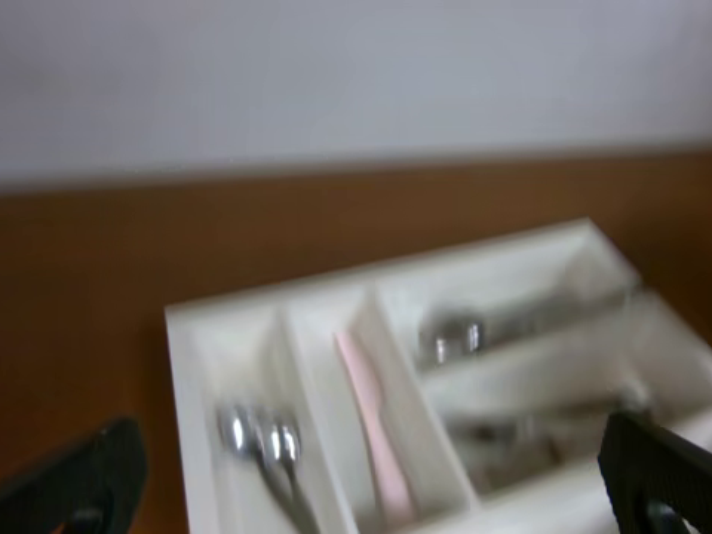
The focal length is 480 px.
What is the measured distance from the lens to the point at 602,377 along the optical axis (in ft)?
1.416

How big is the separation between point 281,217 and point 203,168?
13.5 centimetres

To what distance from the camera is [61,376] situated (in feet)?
1.342

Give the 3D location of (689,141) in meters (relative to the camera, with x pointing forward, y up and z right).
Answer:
(0.757, 0.205, 0.544)

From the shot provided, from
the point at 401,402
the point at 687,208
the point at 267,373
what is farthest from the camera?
the point at 687,208

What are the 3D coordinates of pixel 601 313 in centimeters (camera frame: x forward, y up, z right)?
(44.3, -4.4, 23.2)

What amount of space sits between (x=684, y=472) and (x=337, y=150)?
0.603 metres

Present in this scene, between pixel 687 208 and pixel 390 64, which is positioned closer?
pixel 390 64

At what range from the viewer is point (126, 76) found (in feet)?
1.720

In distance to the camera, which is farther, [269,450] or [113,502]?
[269,450]

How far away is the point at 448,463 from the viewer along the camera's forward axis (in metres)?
0.331

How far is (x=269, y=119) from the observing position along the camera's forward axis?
0.590 metres

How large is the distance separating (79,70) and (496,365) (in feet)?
1.667

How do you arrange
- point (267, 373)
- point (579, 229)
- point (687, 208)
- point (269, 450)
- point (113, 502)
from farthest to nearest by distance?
point (687, 208)
point (579, 229)
point (267, 373)
point (269, 450)
point (113, 502)

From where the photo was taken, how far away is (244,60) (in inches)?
21.16

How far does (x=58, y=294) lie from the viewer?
1.535ft

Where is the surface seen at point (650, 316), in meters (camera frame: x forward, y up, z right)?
(0.435, -0.046, 0.275)

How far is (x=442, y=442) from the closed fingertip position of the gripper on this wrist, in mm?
265

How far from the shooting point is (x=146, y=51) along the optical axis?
51.1 centimetres

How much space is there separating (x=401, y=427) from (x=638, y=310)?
252 mm

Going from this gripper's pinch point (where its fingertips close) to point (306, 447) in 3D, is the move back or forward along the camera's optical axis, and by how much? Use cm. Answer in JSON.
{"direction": "forward", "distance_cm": 26.4}

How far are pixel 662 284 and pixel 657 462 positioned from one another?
53.9 centimetres

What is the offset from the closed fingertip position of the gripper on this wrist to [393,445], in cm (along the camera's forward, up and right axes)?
(28.5, -10.8, 2.7)

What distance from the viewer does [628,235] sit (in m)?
0.581

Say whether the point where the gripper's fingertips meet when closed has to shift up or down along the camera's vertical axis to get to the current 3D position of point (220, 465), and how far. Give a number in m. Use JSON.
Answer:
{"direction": "down", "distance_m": 0.111}

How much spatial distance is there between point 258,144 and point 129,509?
0.561 m
